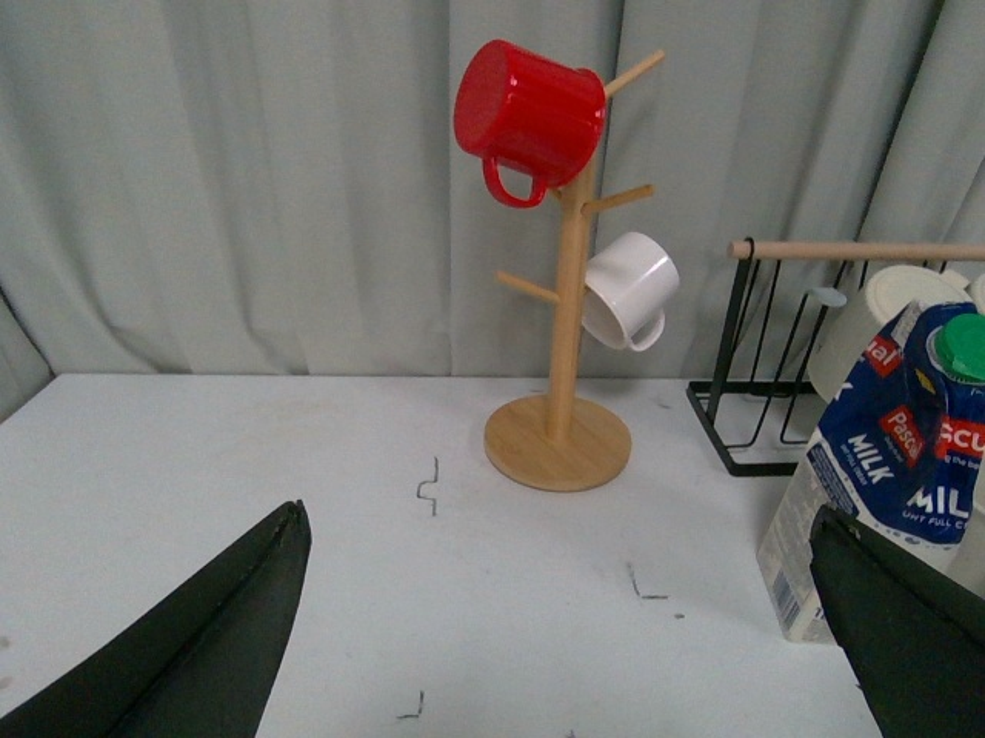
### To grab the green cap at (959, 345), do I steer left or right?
Easy: right.

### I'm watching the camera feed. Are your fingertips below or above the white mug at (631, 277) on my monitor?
The fingertips appear below the white mug at (631, 277) in the picture.

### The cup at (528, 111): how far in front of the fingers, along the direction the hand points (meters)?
Estimated 0.285 meters.

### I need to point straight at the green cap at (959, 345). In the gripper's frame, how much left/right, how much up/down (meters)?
To line the gripper up with the green cap at (959, 345) in its own frame, it should move 0.198 meters right and 0.052 meters down.

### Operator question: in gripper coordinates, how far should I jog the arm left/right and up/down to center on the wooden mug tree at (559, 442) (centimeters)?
Go 4.7 centimeters right and 23.0 centimeters down.

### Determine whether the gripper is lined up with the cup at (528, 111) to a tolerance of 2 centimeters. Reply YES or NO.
NO

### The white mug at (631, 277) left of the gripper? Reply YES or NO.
NO

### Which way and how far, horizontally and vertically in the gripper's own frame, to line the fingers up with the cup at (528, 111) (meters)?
The sideways and vertical offset from the gripper's axis to the cup at (528, 111) is 0.012 meters right and 0.029 meters up.

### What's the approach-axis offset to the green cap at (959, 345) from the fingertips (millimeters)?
163 millimeters ahead.

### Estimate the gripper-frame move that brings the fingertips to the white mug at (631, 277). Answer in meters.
You'd move 0.094 meters right, 0.091 meters down and 0.349 meters forward.

